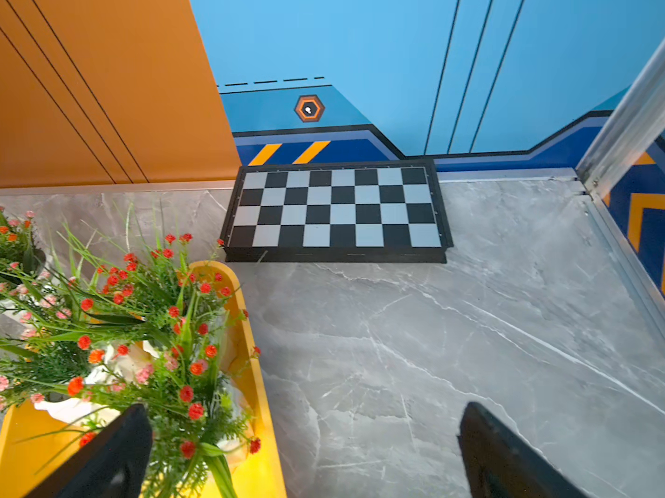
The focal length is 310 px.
Prompt: Quick check: how far is the checkered board at [358, 211] from the shallow yellow plastic storage box at [20, 458], in inches?
Response: 17.6

Prompt: Need the checkered board at [358, 211]'s length. Use inches.
Response: 12.3

Prompt: Tell me how far into the scene the checkered board at [358, 211] sits, measured from the camera. Use inches.
Response: 17.7

Prompt: Compute the depth of the shallow yellow plastic storage box at [20, 458] in camera coordinates. Use inches.
Response: 11.8

